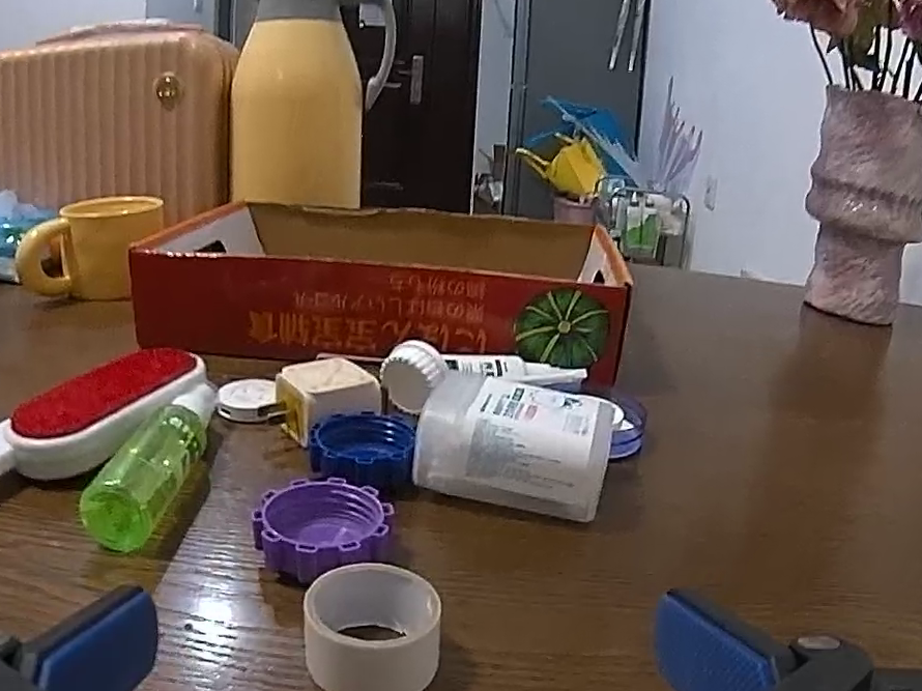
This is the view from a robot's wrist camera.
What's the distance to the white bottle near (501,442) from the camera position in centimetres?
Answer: About 32.8 centimetres
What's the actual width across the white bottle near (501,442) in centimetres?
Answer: About 8.3 centimetres
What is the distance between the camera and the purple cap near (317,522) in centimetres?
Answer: About 31.3 centimetres
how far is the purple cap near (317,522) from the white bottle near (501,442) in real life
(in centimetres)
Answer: About 8.5 centimetres
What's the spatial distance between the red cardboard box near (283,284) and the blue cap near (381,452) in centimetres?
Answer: About 15.8 centimetres
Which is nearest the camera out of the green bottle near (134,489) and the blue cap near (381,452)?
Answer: The green bottle
